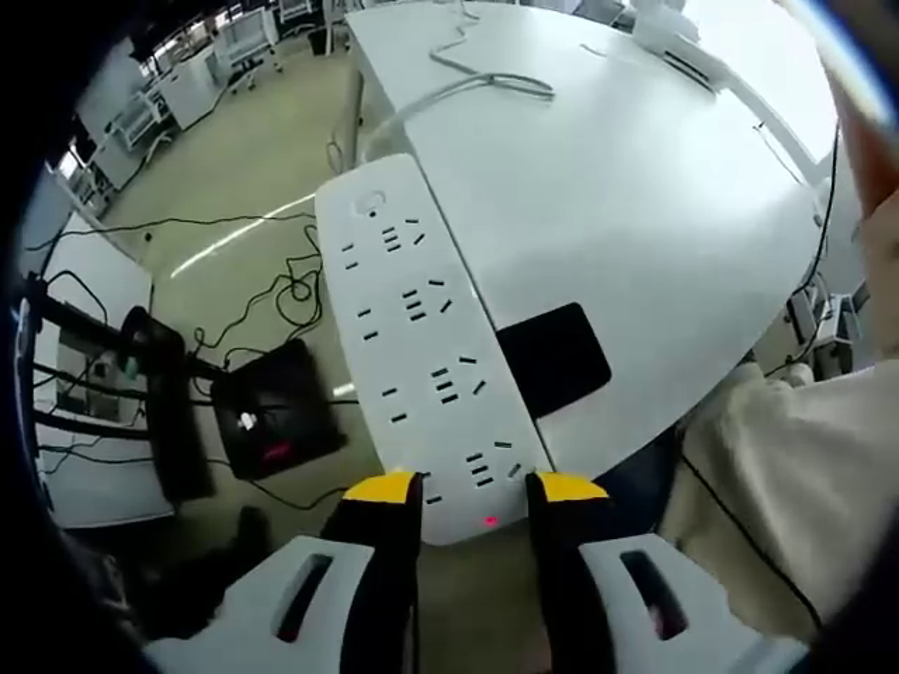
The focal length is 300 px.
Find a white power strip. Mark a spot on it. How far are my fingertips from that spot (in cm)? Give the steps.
Where the fingertips would meet: pixel (465, 449), depth ~ 12.4 cm
White power strip: pixel (441, 403), depth ~ 13.1 cm
Forward = object depth - fingertip depth = 13.1 - 12.4 = 0.7 cm
Right of the fingertips ~ -1.1 cm
Down from the fingertips ~ -2.0 cm
Total distance = sqrt(forward**2 + right**2 + down**2) = sqrt(0.7**2 + (-1.1)**2 + (-2.0)**2) = 2.4 cm
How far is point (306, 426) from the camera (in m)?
0.754
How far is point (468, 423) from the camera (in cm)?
12.9
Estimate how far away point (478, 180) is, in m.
0.187
